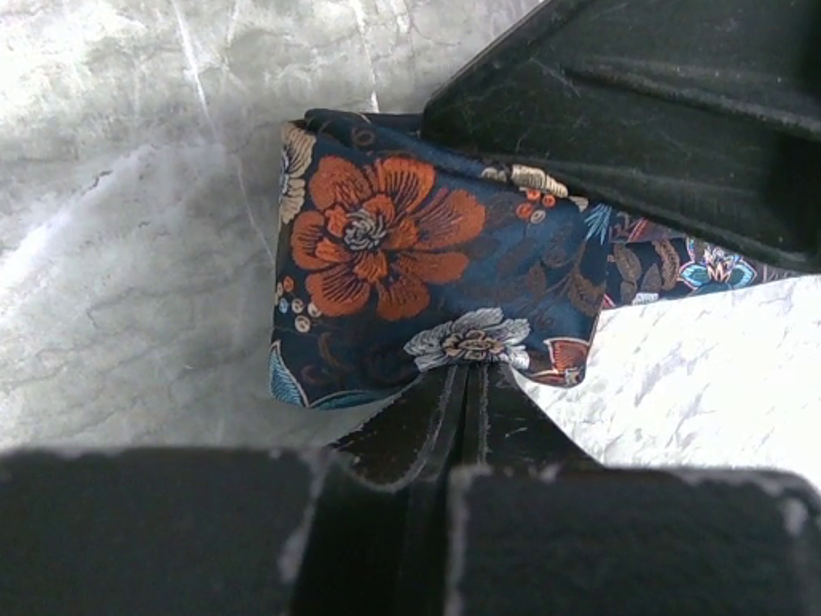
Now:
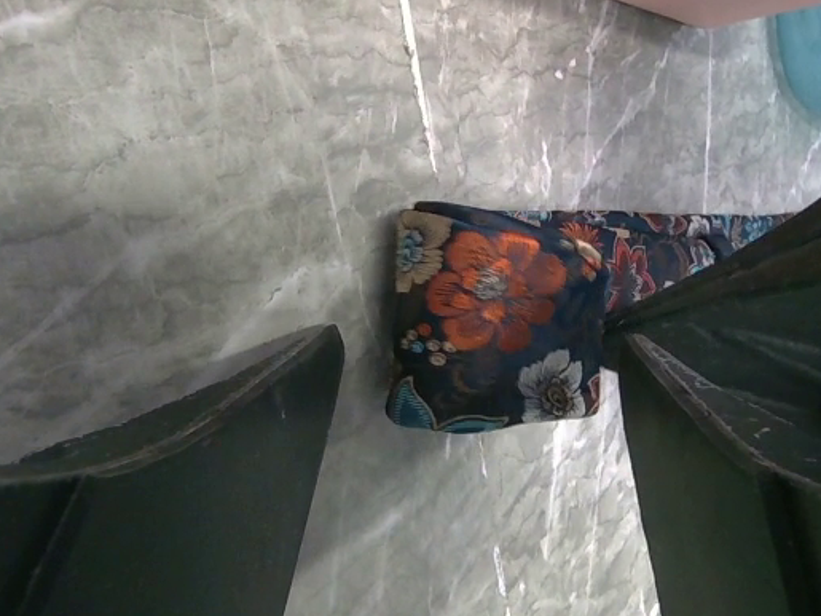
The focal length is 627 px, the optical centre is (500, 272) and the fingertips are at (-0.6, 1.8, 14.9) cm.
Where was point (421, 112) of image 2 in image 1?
out of view
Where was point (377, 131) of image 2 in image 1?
out of view
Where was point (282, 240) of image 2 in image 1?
[110, 107]
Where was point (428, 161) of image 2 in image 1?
[348, 9]
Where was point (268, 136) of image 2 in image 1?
out of view
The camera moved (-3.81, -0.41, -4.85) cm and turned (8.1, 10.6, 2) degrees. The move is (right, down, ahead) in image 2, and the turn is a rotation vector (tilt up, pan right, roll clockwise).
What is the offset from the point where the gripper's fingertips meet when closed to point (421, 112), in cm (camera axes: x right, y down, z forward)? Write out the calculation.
Match in image 1: out of view, so can't triangulate
Depth by eye ≈ 17.9 cm
Right of the camera = (x - centre x) · depth / focal length = (421 - 500) · 17.9 / 627 = -2.3 cm
Down from the camera = (y - centre y) · depth / focal length = (112 - 272) · 17.9 / 627 = -4.6 cm
From the fingertips = (right, down, depth) - fingertips = (-2.3, -4.6, 17.9) - (-0.6, 1.8, 14.9) = (-1.7, -6.4, 3.0) cm
Between the fingers? no
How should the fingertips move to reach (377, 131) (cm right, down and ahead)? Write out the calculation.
Match in image 1: out of view, so can't triangulate
Depth by eye ≈ 16.7 cm
Right of the camera = (x - centre x) · depth / focal length = (377 - 500) · 16.7 / 627 = -3.3 cm
Down from the camera = (y - centre y) · depth / focal length = (131 - 272) · 16.7 / 627 = -3.8 cm
From the fingertips = (right, down, depth) - fingertips = (-3.3, -3.8, 16.7) - (-0.6, 1.8, 14.9) = (-2.7, -5.6, 1.8) cm
Between the fingers? no
